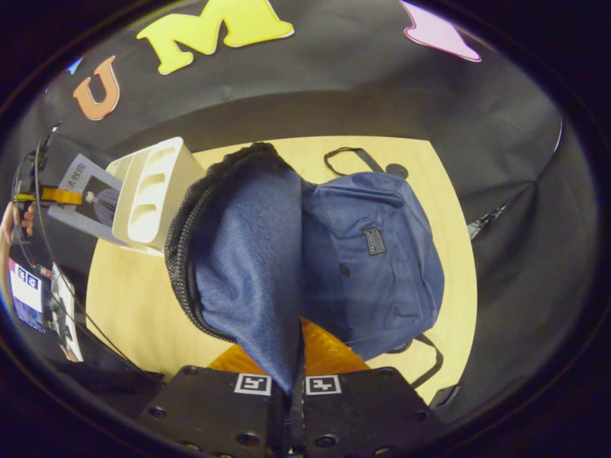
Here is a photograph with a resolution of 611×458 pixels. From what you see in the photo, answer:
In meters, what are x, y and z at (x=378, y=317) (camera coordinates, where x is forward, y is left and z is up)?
(0.298, -0.122, -0.159)

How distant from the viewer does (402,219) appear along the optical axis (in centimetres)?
36.4

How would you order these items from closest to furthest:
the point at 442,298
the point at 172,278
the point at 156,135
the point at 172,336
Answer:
the point at 172,278 → the point at 442,298 → the point at 172,336 → the point at 156,135

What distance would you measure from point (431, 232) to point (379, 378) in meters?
0.35

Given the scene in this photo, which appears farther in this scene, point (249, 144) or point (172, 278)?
point (249, 144)

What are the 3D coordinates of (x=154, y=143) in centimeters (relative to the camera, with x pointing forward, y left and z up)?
(53.2, 50.6, 35.9)

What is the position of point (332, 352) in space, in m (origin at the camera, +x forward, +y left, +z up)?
(0.089, -0.016, -0.071)

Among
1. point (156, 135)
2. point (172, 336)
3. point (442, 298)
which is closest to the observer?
point (442, 298)

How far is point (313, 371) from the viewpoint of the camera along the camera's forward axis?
0.07 meters

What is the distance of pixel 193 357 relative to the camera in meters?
0.35

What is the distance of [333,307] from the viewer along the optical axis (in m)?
0.32

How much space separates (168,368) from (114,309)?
1.058 feet

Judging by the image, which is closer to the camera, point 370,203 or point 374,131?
point 370,203

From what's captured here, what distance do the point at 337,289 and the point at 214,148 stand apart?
0.62m

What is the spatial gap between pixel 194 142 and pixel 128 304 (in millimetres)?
629

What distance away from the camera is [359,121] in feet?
1.55

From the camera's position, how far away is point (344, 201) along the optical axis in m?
0.36

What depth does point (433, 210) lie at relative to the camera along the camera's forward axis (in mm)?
416

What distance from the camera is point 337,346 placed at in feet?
0.31

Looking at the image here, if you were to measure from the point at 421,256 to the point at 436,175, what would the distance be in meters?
0.28

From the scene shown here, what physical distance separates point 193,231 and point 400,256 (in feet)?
1.12

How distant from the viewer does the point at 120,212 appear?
365 millimetres
